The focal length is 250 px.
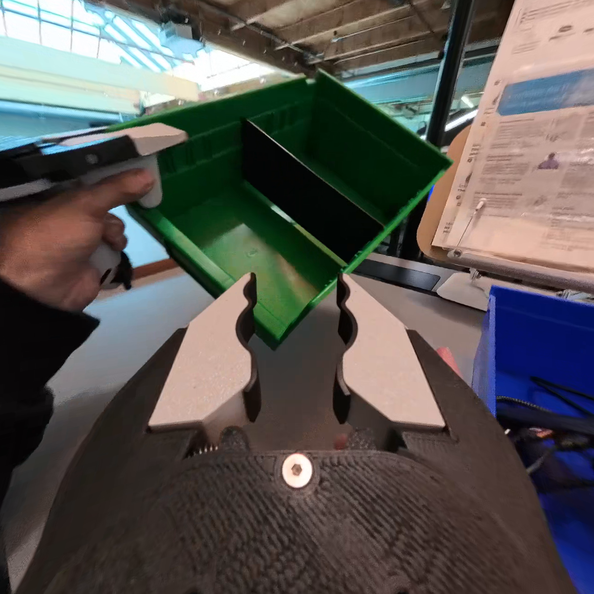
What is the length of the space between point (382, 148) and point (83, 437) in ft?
1.532

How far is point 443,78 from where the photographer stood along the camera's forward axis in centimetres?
65.9

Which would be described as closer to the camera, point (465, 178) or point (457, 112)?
point (465, 178)

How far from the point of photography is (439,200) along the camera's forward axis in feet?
1.417

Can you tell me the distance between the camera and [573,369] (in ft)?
0.907

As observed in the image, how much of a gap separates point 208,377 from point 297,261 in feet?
0.775

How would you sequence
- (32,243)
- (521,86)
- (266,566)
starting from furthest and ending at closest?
1. (521,86)
2. (32,243)
3. (266,566)

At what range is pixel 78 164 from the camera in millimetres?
159

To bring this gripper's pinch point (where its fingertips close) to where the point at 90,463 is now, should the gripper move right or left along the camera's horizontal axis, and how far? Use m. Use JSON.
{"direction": "left", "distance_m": 0.045}

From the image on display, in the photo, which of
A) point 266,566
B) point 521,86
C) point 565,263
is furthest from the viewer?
point 521,86

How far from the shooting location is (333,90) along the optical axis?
12.85 inches

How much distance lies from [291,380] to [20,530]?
239 mm

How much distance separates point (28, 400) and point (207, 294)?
1.088 ft

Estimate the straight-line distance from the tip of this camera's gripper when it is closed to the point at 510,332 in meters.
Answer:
0.299

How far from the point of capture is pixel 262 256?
0.952 feet

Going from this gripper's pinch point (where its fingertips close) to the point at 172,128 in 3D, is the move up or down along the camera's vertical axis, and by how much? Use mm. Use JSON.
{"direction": "up", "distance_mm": 134}

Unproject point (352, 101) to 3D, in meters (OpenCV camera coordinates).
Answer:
(0.071, -0.251, 0.320)

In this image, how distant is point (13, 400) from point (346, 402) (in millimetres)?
219

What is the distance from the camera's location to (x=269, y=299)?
26.4 cm

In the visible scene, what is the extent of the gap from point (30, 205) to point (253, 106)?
0.754ft

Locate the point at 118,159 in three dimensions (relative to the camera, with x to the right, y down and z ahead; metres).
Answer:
(-0.128, -0.098, 0.178)

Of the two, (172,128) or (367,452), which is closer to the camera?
(367,452)

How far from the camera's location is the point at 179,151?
0.805 ft

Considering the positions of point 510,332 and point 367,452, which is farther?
point 510,332

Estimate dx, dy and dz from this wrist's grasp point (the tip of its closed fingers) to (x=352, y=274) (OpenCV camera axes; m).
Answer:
(0.130, -0.039, 0.430)

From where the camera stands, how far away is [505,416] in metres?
0.213

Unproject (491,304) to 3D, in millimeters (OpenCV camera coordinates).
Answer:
(202, 8, 259)
